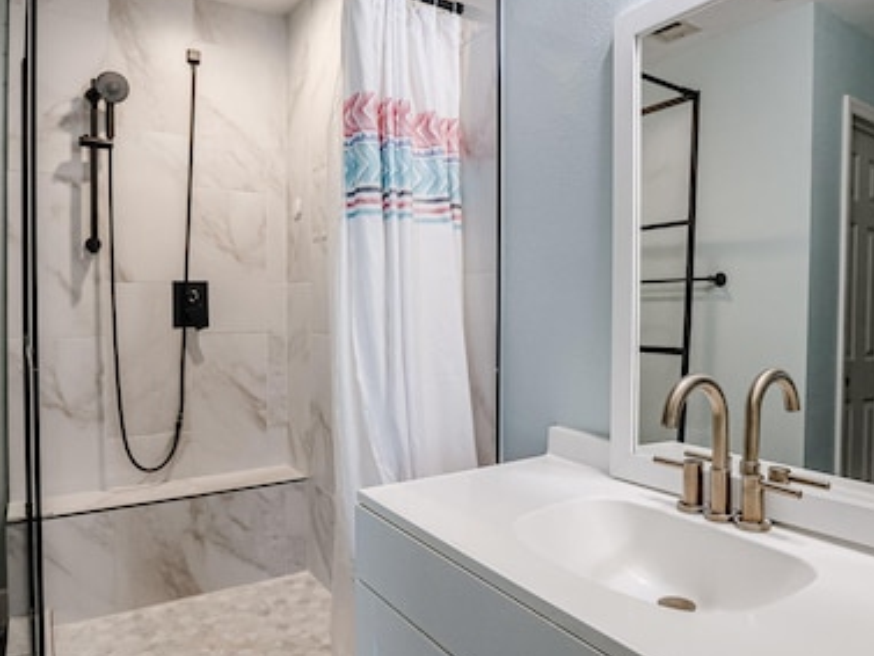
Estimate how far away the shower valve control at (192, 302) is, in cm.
260.7
